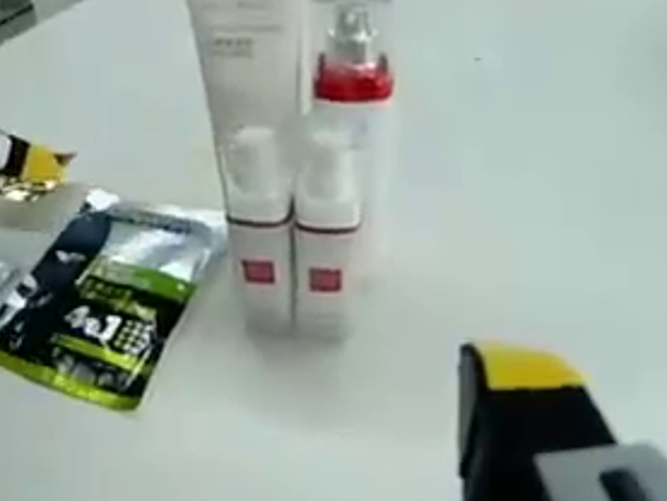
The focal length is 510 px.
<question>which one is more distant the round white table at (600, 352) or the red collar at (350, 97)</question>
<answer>round white table</answer>
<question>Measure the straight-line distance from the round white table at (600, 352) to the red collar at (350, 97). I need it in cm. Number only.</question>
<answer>19.9</answer>
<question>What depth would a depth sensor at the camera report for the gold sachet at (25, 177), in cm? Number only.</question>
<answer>27.0</answer>
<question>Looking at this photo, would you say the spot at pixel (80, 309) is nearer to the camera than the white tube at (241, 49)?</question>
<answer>no</answer>
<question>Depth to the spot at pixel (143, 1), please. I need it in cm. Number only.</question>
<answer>76.1</answer>
